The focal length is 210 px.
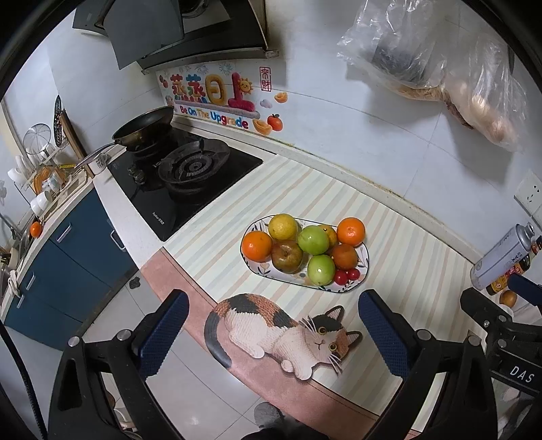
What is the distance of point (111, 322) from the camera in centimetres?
104.5

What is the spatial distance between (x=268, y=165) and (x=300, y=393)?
62.4 centimetres

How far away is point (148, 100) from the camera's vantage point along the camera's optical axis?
835mm

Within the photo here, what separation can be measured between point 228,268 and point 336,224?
0.279 m

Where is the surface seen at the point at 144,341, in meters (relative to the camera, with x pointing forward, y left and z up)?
(0.066, 0.054, -0.047)

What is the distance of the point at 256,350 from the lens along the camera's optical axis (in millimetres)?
341

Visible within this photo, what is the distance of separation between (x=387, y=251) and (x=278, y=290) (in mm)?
280

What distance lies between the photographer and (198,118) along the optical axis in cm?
84.3

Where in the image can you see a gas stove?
[183, 176]

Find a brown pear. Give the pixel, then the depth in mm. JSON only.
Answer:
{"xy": [287, 256], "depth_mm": 387}

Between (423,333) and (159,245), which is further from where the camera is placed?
(159,245)

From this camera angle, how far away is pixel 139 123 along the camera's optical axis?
77.6 cm

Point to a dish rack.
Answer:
(37, 169)

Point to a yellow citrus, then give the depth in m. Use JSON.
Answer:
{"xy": [283, 225], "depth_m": 0.427}

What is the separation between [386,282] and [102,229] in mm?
1335

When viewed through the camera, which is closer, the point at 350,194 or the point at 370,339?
the point at 370,339

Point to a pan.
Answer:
(144,127)

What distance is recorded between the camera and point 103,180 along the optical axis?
2.307ft

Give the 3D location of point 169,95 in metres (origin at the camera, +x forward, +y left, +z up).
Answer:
(0.839, 0.547, 0.719)

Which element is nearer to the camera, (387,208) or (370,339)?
(370,339)

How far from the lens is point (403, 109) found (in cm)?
32.9

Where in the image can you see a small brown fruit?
[508,298]

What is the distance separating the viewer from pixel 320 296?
0.400 meters
